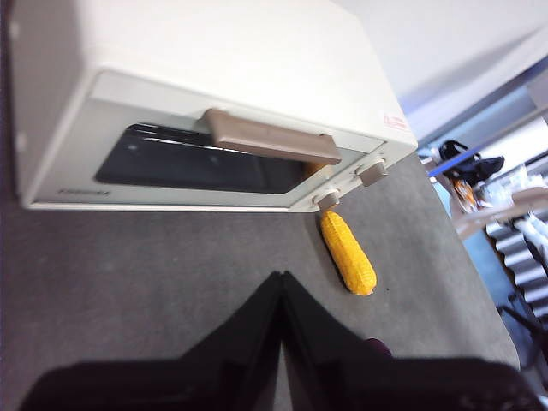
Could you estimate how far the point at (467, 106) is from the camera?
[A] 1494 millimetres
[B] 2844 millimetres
[A]

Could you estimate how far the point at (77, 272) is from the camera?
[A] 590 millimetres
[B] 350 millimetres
[B]

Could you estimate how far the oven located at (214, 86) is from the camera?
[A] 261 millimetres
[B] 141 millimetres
[A]

